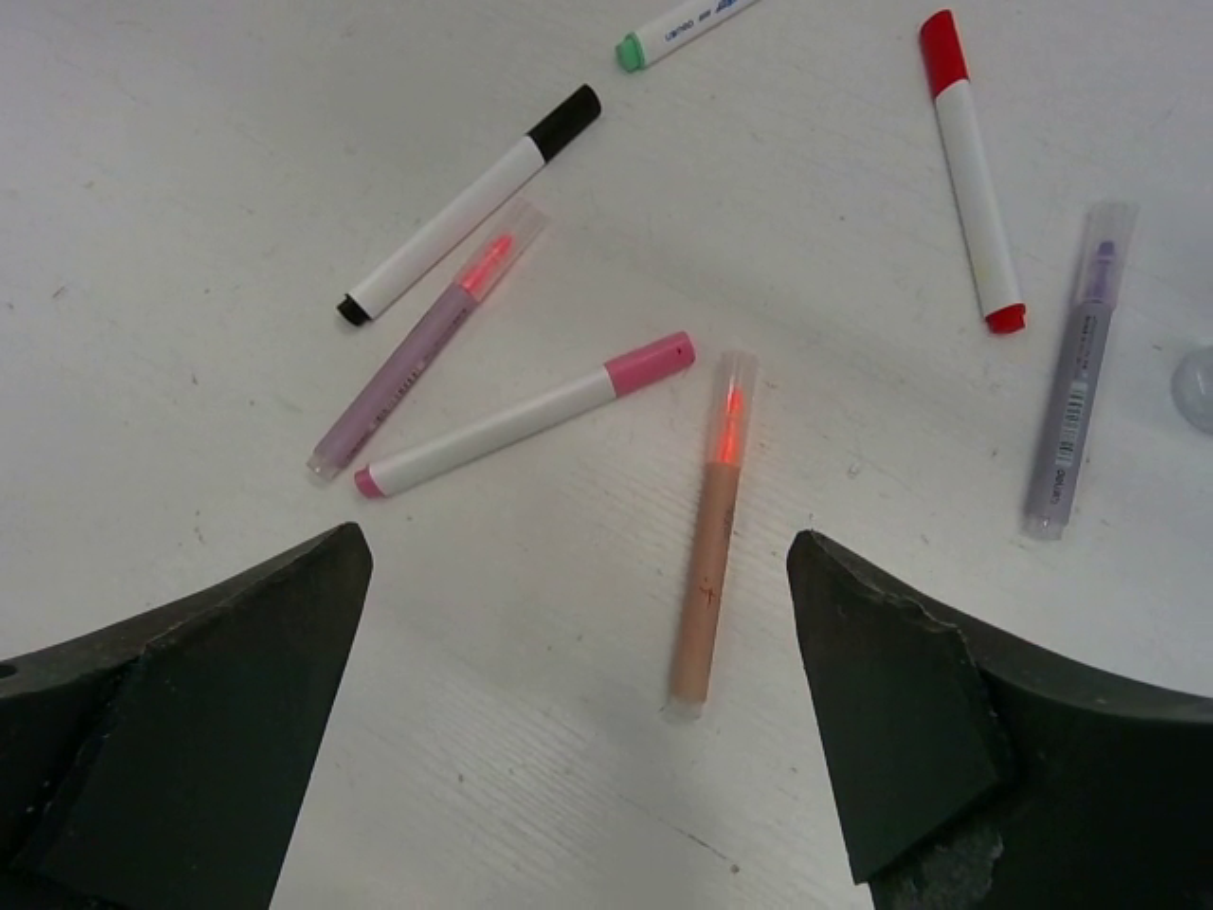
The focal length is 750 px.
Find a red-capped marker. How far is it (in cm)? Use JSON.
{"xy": [971, 169], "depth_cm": 25.9}
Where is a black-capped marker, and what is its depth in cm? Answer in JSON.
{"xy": [467, 198], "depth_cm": 26.7}
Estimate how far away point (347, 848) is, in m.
0.23
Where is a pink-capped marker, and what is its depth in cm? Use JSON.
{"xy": [522, 414], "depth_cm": 25.1}
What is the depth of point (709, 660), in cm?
23.3
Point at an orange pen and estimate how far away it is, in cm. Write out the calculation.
Location: (706, 571)
Edge pixels: (684, 711), (739, 353)
Apparent size = √((739 − 684)² + (711 − 353)²) = 362 px
Real size ≈ 11.8 cm
Depth = focal length × real size / apparent size = 750 × 11.8 / 362 = 24.4 cm
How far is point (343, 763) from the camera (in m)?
0.24
